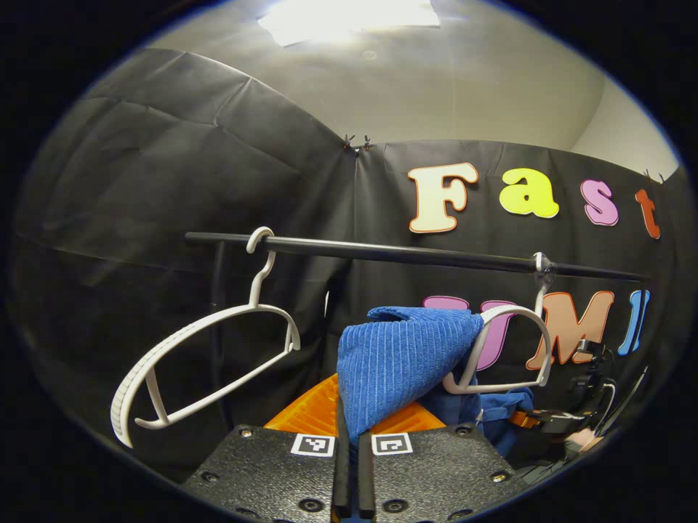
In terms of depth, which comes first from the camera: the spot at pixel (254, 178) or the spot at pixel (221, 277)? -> the spot at pixel (221, 277)
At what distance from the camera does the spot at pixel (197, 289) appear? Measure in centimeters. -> about 41.7 centimetres
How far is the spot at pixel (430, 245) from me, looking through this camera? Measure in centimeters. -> about 72.6 centimetres
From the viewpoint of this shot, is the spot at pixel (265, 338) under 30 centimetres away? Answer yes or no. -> no
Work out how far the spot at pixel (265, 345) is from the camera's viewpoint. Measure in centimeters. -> about 56.8 centimetres
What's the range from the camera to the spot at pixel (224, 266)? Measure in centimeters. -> about 22.5 centimetres
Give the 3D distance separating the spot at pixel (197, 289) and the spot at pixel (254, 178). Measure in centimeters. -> about 34.0 centimetres
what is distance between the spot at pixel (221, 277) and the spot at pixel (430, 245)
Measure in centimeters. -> about 65.0 centimetres
